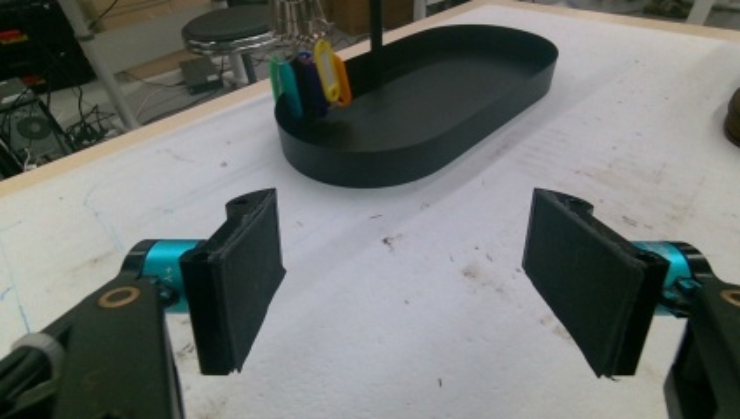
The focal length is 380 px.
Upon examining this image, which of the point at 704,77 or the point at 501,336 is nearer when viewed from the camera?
the point at 501,336

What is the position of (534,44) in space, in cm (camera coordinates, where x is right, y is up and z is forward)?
(17.1, 17.1, 39.1)

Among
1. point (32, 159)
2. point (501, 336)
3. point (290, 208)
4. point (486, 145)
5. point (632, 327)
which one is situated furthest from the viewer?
point (32, 159)

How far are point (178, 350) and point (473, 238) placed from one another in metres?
0.17

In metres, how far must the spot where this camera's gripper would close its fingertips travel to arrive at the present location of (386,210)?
0.13

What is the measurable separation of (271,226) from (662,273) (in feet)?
0.28

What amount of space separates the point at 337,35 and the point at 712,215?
2.60 metres

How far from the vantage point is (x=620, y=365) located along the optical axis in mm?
74

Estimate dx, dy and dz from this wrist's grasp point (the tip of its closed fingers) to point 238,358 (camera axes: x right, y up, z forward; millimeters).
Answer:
(-37, -23, -35)

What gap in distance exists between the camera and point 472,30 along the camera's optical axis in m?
0.43

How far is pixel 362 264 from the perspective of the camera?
213 mm

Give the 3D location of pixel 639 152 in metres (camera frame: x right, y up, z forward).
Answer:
(0.198, 0.042, 0.277)

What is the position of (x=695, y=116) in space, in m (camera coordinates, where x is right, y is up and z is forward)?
(0.267, 0.077, 0.309)

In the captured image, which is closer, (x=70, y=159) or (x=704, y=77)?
(x=70, y=159)

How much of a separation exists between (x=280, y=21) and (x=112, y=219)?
18.0 centimetres

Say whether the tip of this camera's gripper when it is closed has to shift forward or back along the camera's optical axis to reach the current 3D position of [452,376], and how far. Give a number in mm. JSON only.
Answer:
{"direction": "forward", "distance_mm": 49}

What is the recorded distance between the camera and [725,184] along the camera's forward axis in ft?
0.80

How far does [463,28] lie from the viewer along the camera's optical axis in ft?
1.40

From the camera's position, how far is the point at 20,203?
0.912 ft

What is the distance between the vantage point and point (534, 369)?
162 mm

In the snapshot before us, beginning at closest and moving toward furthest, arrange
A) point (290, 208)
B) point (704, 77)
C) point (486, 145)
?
1. point (290, 208)
2. point (486, 145)
3. point (704, 77)

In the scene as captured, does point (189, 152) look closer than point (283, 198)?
No

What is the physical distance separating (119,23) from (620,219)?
178.3 cm

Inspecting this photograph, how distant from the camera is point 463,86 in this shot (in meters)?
0.38

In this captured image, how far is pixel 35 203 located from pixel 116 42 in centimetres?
153.2

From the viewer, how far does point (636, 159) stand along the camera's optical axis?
27.0 centimetres

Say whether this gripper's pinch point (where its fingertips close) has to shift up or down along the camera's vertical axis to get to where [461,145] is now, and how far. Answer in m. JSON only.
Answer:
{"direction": "up", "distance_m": 0.055}
